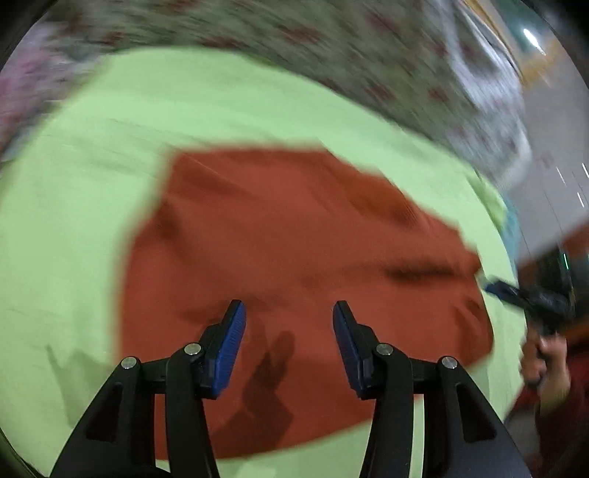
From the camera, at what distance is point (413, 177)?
345 millimetres

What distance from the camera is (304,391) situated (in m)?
0.148

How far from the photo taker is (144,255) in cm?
14.4

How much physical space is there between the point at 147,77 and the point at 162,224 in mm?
198

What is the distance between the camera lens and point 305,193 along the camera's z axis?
8.51 inches

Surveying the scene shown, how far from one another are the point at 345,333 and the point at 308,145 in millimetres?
220

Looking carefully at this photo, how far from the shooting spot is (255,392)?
0.138m

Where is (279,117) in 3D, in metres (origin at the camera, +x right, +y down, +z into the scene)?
(-0.016, -0.154, 0.239)

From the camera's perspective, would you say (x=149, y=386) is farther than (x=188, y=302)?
No

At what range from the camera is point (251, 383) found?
140 millimetres

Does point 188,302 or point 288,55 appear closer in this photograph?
point 188,302

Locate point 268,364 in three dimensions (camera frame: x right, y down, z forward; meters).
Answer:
(-0.018, 0.086, 0.150)

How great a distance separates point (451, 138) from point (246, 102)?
0.445 meters

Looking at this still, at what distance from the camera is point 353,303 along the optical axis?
7.53 inches

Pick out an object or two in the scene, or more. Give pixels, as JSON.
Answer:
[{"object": "light green bed sheet", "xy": [74, 202]}]

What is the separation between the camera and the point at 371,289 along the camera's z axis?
0.668ft

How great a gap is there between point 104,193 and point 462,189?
2.136ft

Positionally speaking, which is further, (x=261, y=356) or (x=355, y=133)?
(x=355, y=133)
